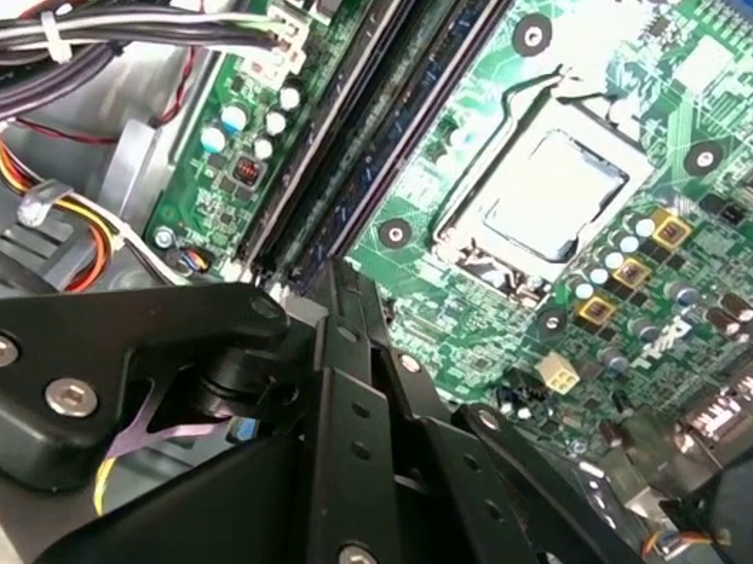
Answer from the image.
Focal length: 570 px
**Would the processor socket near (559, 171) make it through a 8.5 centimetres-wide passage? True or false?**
true

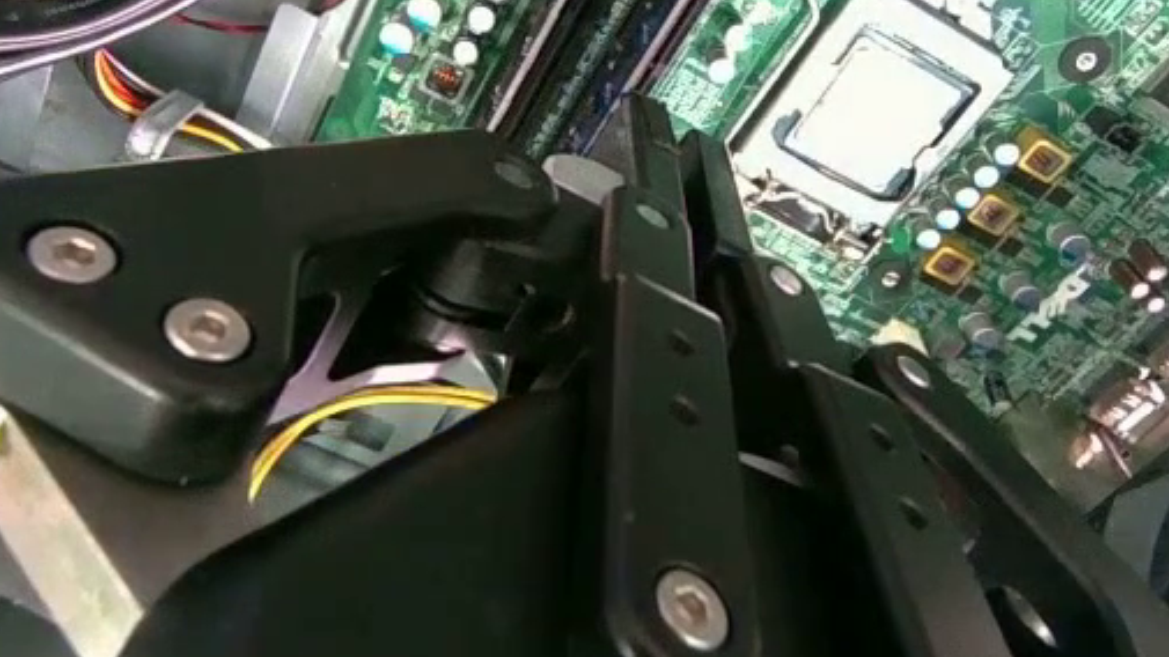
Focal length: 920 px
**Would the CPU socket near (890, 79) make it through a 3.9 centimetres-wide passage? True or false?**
false

